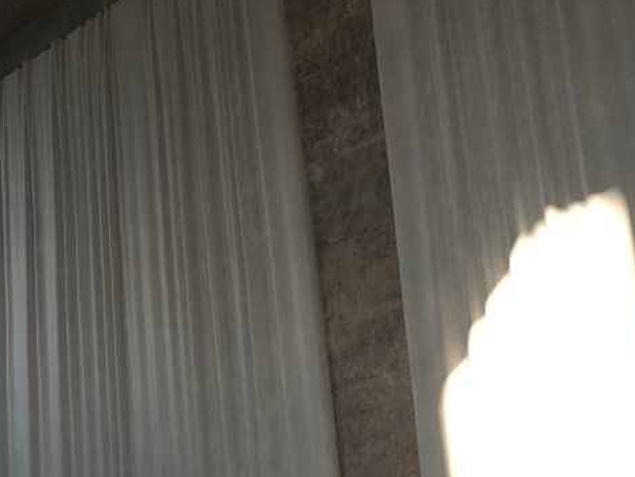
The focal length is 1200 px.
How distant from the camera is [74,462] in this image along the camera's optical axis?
12332 millimetres

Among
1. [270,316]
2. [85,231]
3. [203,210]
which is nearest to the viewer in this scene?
[270,316]

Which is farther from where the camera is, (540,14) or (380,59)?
(380,59)

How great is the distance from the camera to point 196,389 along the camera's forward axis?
11305mm

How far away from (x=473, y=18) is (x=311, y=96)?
1.93m

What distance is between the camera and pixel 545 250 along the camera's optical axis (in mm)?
9164

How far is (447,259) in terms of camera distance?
9793 mm

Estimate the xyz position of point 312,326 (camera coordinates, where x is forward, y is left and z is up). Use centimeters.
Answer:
(1057, 4, -78)

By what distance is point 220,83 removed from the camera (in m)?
12.1

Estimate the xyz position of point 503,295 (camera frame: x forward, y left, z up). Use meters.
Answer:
(9.32, -1.45, -0.44)

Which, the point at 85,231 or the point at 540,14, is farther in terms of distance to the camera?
the point at 85,231

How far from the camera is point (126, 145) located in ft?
42.6

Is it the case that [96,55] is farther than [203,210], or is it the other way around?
[96,55]

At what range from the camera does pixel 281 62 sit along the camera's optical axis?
1160 cm

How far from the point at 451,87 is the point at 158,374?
4.08 meters

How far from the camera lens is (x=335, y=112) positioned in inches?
441

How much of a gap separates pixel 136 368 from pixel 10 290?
262cm

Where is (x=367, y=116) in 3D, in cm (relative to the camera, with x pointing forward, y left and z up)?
(1091, -45, 108)

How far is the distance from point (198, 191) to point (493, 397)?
4.20 metres

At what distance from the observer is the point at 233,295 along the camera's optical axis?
1139cm

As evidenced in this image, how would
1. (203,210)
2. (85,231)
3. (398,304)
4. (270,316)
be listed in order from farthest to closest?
(85,231)
(203,210)
(270,316)
(398,304)

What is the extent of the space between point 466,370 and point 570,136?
196 centimetres

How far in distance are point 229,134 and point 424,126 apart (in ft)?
7.88
